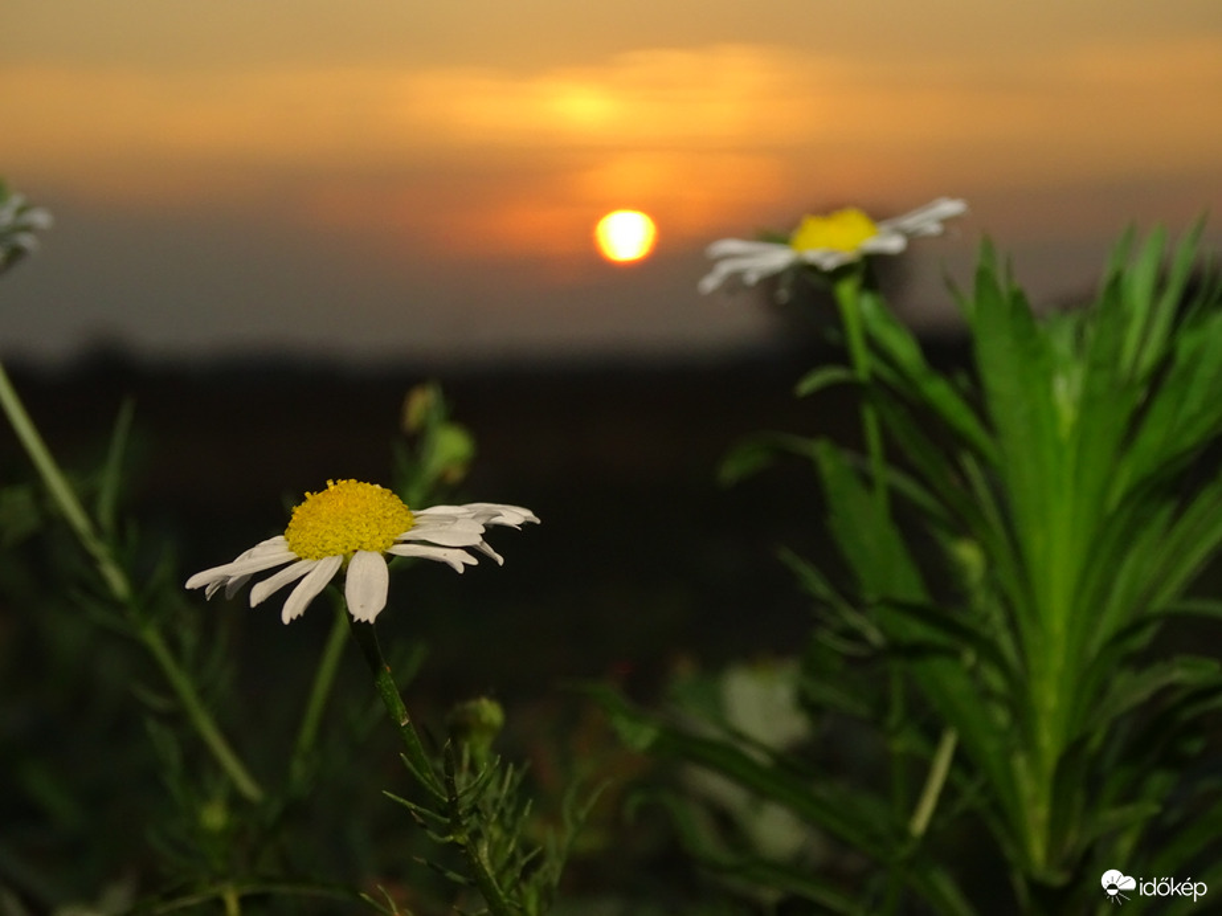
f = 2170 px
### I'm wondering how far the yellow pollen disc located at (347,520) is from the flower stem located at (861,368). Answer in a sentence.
distance from the flower stem located at (861,368) to the yellow pollen disc located at (347,520) is roughly 6.0 centimetres

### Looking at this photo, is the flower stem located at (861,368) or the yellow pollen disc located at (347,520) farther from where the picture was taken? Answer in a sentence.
Looking at the flower stem located at (861,368) and the yellow pollen disc located at (347,520), the one further back is the flower stem.

